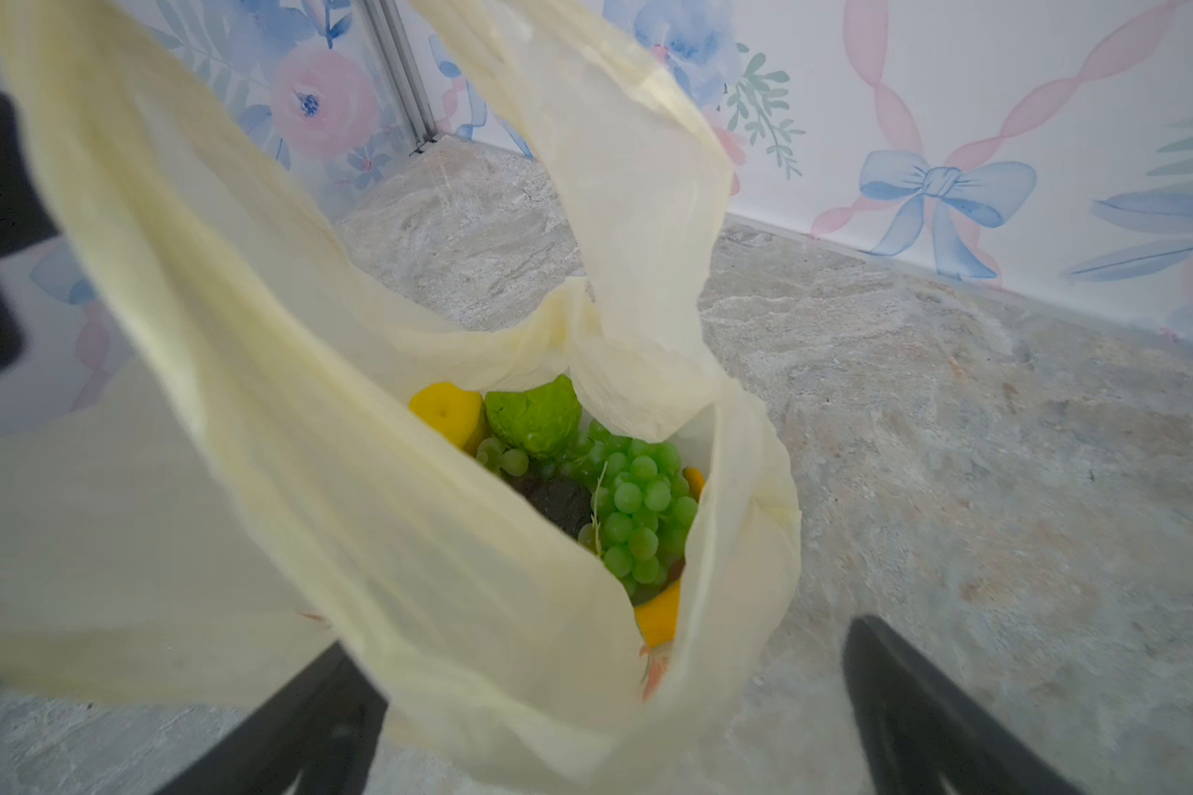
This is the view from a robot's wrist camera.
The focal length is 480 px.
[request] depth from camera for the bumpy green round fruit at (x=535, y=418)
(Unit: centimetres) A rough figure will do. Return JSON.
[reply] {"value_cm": 35}
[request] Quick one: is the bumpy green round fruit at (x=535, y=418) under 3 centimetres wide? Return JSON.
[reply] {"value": false}
